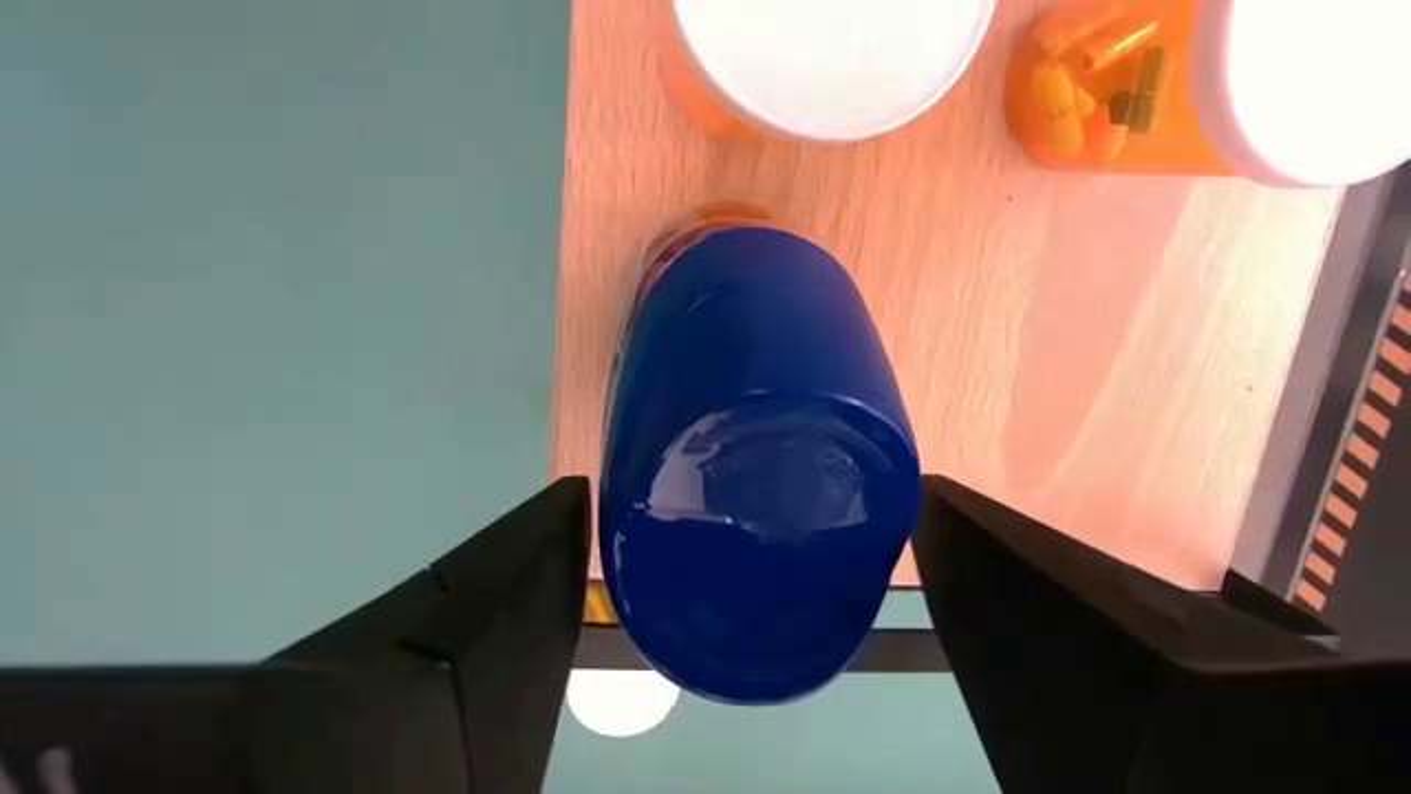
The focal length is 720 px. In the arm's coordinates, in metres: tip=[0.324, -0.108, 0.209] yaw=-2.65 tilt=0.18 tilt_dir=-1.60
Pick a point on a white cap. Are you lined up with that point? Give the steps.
White cap: pixel (830, 69)
Spot straight below the gripper: (771, 519)
Offset right in the image: about 0.007 m
Offset up in the image: about 0.064 m
Image right, in the arm's axes = (cos(yaw), sin(yaw)) = (cos(-2.65), sin(-2.65)) = (-0.882, -0.472)
Image up, in the arm's axes = (-sin(yaw), cos(yaw)) = (0.472, -0.882)
Move = offset right * image right + offset up * image up = 0.007 * (-0.882, -0.472) + 0.064 * (0.472, -0.882) = (0.024, -0.060) m
Target = tip + move = (0.324, -0.108) + (0.024, -0.060) = (0.348, -0.168) m
Length of the move = sqrt(0.024^2 + (-0.060)^2) = 0.065 m
Lined up (within 0.02 m)? 0.065 >= 0.02, so no
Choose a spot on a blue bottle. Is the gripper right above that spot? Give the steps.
Blue bottle: pixel (761, 470)
Spot straight below the gripper: (771, 519)
Offset right in the image: about -0.004 m
Offset up in the image: about 0.014 m
Image right, in the arm's axes = (cos(yaw), sin(yaw)) = (cos(-2.65), sin(-2.65)) = (-0.882, -0.472)
Image up, in the arm's axes = (-sin(yaw), cos(yaw)) = (0.472, -0.882)
Move = offset right * image right + offset up * image up = -0.004 * (-0.882, -0.472) + 0.014 * (0.472, -0.882) = (0.010, -0.010) m
Target = tip + move = (0.324, -0.108) + (0.010, -0.010) = (0.334, -0.118) m
Length of the move = sqrt(0.010^2 + (-0.010)^2) = 0.014 m
Lined up (within 0.02 m)? 0.014 < 0.02, so yes
